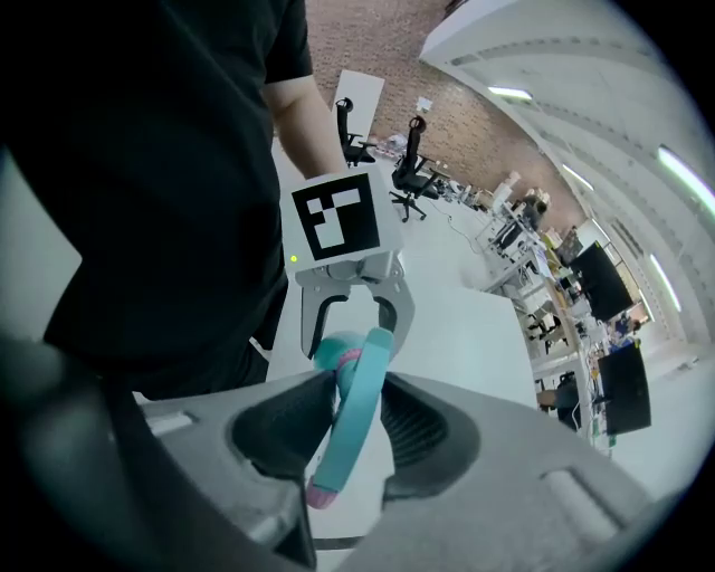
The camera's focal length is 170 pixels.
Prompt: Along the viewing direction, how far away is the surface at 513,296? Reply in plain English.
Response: The distance from the camera to the surface at 513,296 is 1.43 metres.

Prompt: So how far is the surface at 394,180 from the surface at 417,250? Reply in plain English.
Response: The direct distance between the surface at 394,180 and the surface at 417,250 works out to 0.86 metres.

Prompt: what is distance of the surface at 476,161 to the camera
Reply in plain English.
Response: Relative to the camera, the surface at 476,161 sits at a depth of 3.10 metres.

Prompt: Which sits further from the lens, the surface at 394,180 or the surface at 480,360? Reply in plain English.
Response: In this photo, of the surface at 480,360 and the surface at 394,180, the more distant one is the surface at 394,180.

